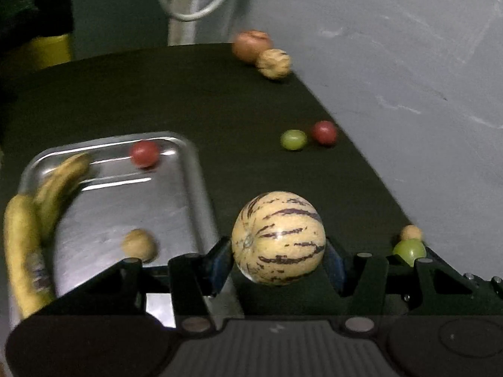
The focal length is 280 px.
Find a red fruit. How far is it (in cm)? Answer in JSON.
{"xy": [324, 133], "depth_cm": 35.5}
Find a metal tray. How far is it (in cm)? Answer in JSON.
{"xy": [185, 201], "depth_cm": 26.5}
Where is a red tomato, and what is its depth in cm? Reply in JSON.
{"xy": [145, 153], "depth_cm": 26.3}
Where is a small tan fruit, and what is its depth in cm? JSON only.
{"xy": [139, 245], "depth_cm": 20.3}
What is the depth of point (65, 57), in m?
1.122
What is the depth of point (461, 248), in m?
0.272
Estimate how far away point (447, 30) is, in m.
0.227
